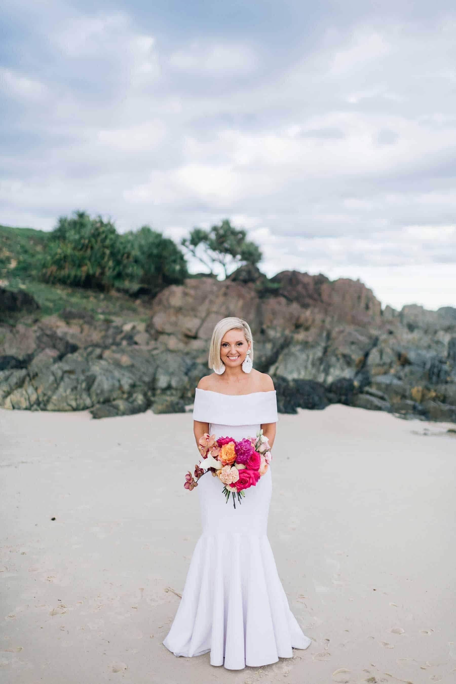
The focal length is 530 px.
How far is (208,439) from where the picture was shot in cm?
357

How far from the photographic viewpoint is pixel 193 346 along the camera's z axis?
2055 cm

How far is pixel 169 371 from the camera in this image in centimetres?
1490

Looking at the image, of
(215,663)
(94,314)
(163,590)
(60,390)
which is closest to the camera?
(215,663)

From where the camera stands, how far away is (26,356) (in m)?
14.9

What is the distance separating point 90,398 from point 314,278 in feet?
59.6

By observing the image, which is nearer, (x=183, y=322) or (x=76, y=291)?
(x=183, y=322)

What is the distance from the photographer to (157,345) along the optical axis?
19281 millimetres

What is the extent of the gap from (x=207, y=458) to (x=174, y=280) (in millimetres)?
29773

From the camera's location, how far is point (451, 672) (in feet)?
11.6

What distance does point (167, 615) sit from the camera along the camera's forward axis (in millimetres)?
4207

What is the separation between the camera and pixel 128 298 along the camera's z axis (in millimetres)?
29688

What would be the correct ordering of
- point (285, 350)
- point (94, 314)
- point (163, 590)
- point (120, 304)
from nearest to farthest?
point (163, 590), point (285, 350), point (94, 314), point (120, 304)

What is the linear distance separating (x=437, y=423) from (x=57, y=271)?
74.3 ft

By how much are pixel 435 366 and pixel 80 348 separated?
11.7 meters

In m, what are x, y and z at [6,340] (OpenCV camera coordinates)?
(-6.83, -0.05, 16.17)

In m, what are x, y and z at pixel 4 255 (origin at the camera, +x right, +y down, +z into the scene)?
(-13.74, -5.32, 32.38)

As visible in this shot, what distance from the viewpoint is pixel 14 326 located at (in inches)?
851

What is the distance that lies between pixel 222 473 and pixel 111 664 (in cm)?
152

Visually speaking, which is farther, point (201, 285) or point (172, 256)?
point (172, 256)

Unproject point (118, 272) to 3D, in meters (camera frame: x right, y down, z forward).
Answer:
(-6.40, -4.06, 30.70)

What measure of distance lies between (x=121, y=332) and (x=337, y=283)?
12324 mm

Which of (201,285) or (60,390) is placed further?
(201,285)
